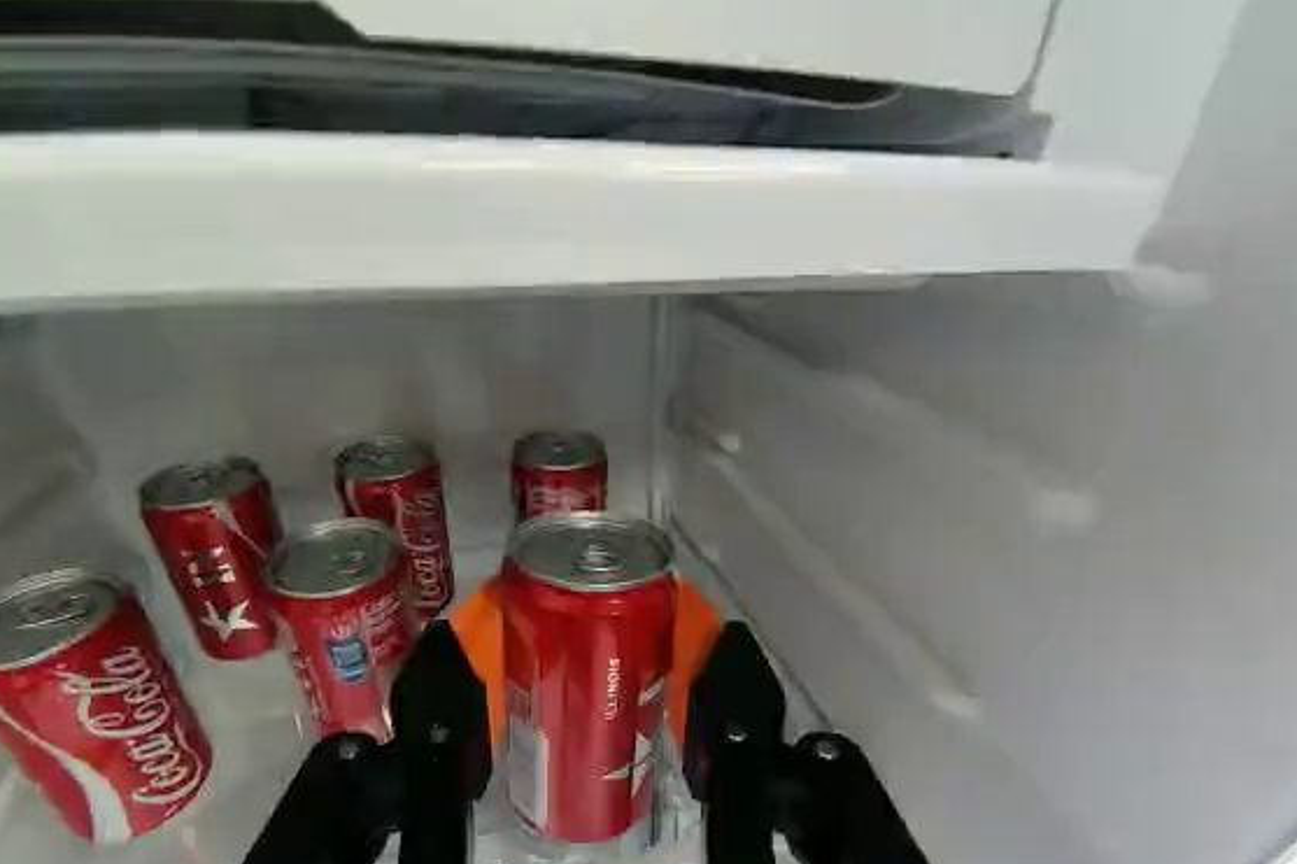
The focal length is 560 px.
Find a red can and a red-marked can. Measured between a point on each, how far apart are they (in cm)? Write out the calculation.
Red can: pixel (61, 667), depth ≈ 18.4 cm
Red-marked can: pixel (557, 464), depth ≈ 31.0 cm
Gap across the image ≈ 17.9 cm
Depth gap = 31.0 − 18.4 = 12.6 cm
Distance = √(gap across the image² + depth gap²) = √(17.9² + 12.6²) = 21.9 cm
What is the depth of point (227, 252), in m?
0.067
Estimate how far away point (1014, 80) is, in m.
0.102
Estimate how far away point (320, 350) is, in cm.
34.4
